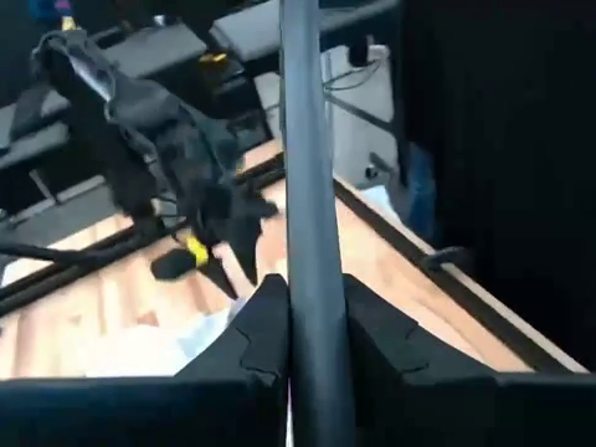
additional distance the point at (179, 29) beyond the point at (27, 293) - 18.8 inches
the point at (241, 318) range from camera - 3.0 inches
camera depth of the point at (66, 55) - 21.3 inches
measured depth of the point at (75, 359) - 25.1 inches
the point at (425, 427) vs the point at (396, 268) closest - the point at (425, 427)
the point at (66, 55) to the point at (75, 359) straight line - 18.7 inches
